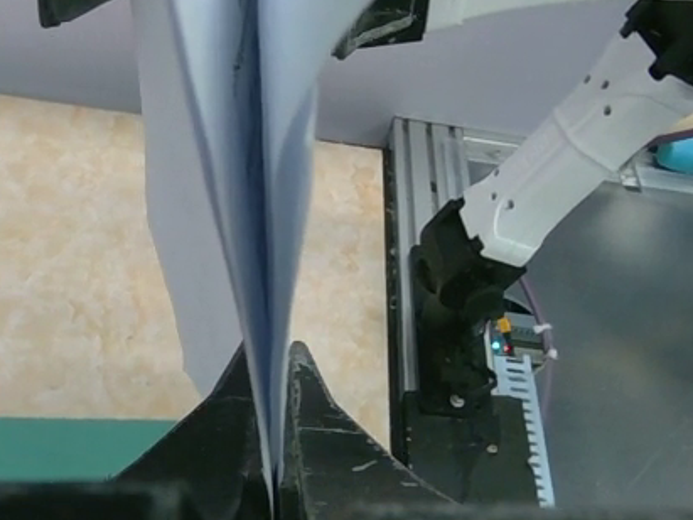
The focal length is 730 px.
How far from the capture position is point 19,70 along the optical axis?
88.1 centimetres

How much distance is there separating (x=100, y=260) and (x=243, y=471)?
2.222ft

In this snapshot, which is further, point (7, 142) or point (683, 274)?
point (683, 274)

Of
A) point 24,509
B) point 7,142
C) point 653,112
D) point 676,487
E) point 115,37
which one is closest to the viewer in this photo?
point 24,509

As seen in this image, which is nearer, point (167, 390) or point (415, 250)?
point (167, 390)

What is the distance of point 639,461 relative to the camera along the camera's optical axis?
2.283 ft

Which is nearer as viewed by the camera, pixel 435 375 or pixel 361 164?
pixel 435 375

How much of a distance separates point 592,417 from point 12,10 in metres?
0.773

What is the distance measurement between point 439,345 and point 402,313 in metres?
0.053

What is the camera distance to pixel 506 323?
0.762 meters

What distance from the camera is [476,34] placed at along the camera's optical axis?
33.81 inches

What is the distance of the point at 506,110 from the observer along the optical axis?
940mm

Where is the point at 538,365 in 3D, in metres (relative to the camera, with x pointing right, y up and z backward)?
(0.187, -0.105, -0.742)

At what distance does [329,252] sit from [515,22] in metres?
0.339

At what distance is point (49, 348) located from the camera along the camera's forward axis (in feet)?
2.111

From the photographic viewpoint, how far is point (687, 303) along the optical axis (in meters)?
0.838

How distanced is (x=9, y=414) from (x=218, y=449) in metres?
0.587

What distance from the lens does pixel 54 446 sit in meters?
0.587

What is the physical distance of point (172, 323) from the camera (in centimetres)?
68.7

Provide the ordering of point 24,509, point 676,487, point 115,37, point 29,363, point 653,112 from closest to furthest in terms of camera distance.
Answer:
point 24,509 → point 653,112 → point 29,363 → point 676,487 → point 115,37

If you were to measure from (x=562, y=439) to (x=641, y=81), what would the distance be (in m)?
0.345

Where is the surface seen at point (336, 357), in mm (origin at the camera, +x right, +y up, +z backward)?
(-12, -93, -704)

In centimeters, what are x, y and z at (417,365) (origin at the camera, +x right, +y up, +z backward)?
(6.5, -10.1, -70.6)
